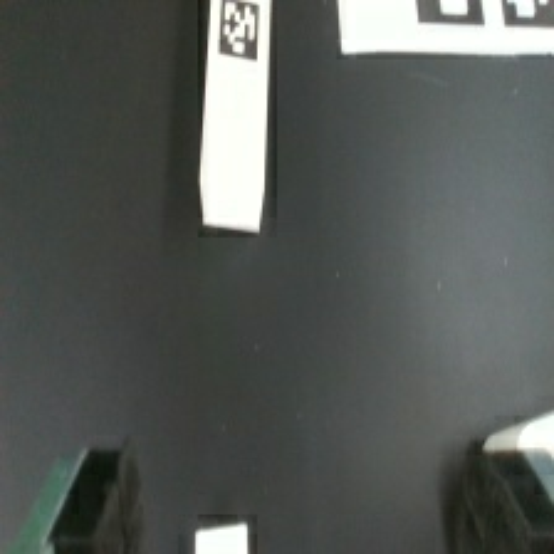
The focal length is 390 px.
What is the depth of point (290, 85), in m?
0.234
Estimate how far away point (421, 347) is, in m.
0.213
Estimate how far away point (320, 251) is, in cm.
21.7
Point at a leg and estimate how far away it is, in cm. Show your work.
Position in the image: (236, 112)
Edge pixels: (205, 114), (266, 116)
Size in pixels = √((266 - 205)² + (116 - 114)²) = 61 px
Physical size ≈ 3.1 cm
Distance from the camera = focal length · physical size / size in pixels = 390 · 3.1 / 61 = 19.8 cm
